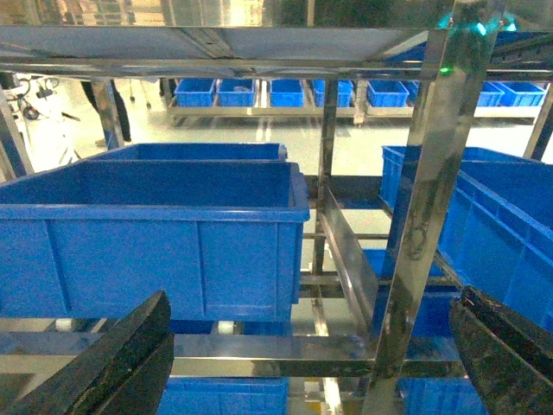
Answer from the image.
Operator: What is the current distance between the fingertips and the blue box located at (x=98, y=235) in inches?
Robot: 16.2 inches
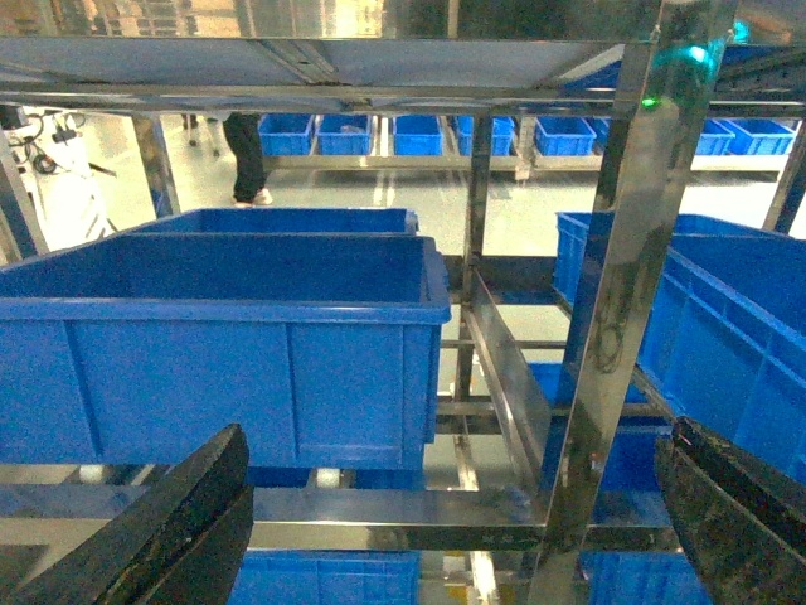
Operator: What is the current distance between the fingertips and the blue box located at (x=144, y=343) in inches?
Robot: 16.2 inches
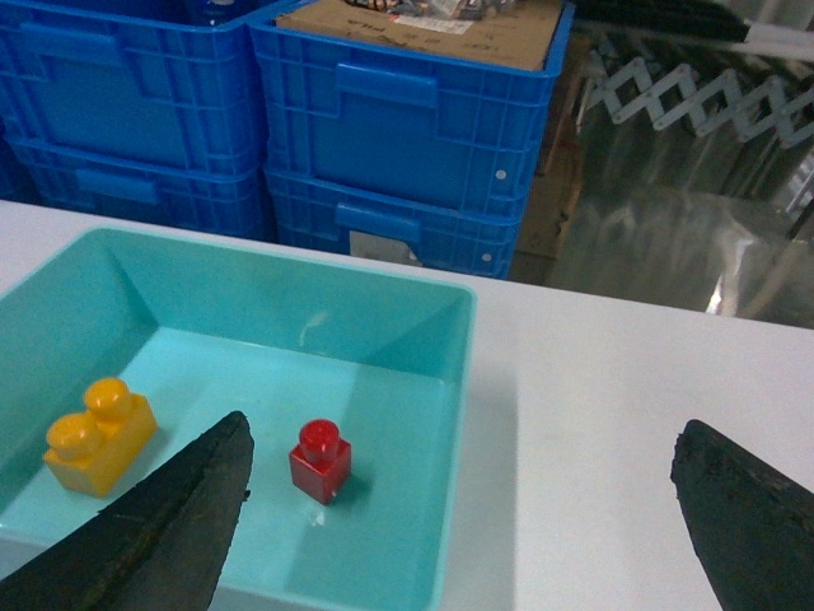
Operator: What is the current distance between the fingertips and the red block located at (x=321, y=457) in inches?
Robot: 9.6 inches
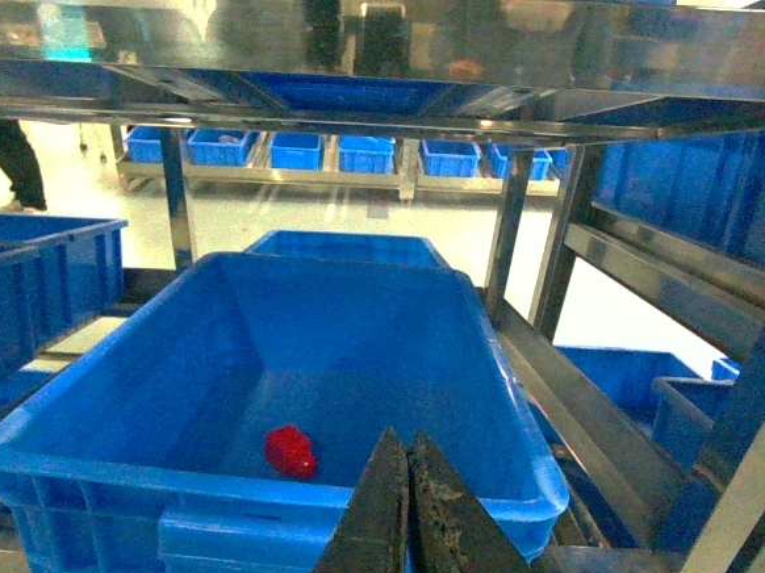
Operator: What is the current distance between the fingertips and the big blue crate located at (x=158, y=522) in inches?
Robot: 8.5 inches
